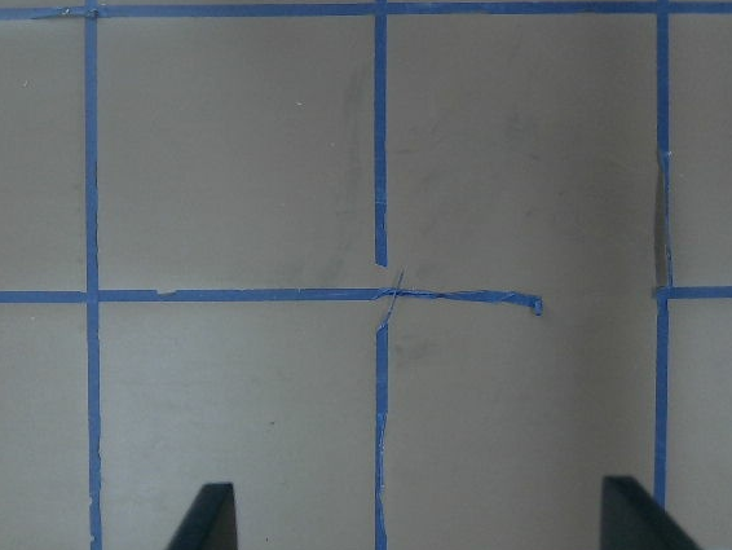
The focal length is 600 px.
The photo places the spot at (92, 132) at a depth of 51 cm.
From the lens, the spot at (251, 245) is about 51 cm away.
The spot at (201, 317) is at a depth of 52 cm.
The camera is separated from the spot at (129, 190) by 51 cm.
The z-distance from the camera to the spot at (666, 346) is 51 cm.
